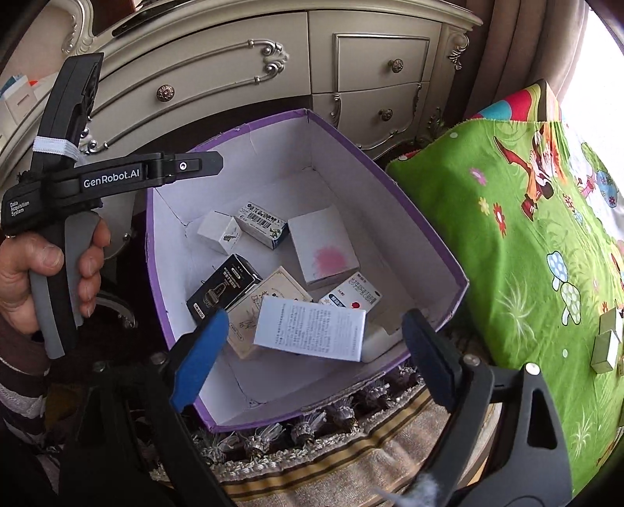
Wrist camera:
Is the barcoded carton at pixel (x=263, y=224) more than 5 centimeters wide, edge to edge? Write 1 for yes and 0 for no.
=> 0
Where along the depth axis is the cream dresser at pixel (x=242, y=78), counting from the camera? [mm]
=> Approximately 288 millimeters.
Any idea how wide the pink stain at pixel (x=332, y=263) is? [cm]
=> Approximately 3.5 centimeters.
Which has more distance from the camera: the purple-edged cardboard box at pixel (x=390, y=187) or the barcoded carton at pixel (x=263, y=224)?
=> The barcoded carton.
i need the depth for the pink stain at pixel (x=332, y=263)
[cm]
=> Approximately 27.0 centimeters.
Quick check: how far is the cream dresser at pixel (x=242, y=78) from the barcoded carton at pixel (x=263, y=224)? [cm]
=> Approximately 22.8 centimeters.
